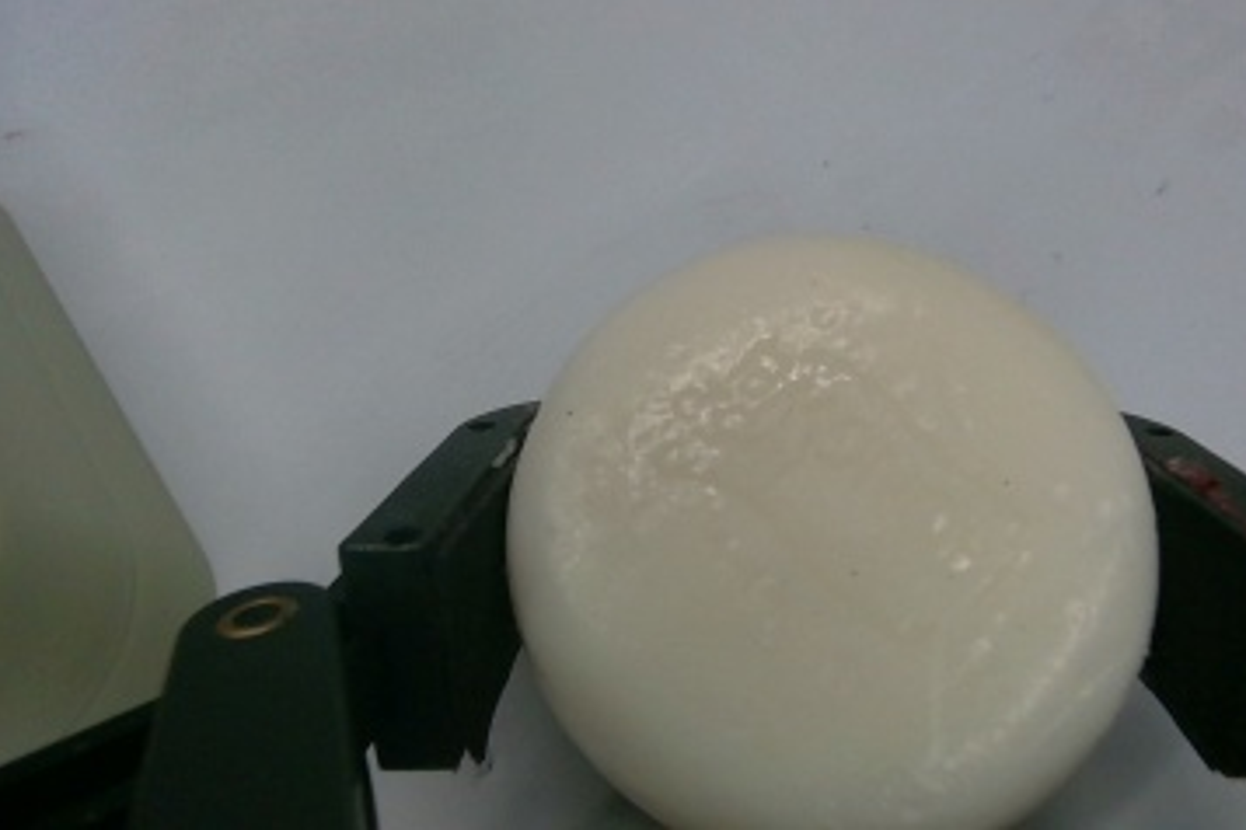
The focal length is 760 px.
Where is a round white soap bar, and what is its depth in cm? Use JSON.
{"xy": [832, 531], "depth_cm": 6.8}
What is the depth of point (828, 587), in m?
0.066
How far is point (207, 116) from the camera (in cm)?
14.6
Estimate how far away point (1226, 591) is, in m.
0.069
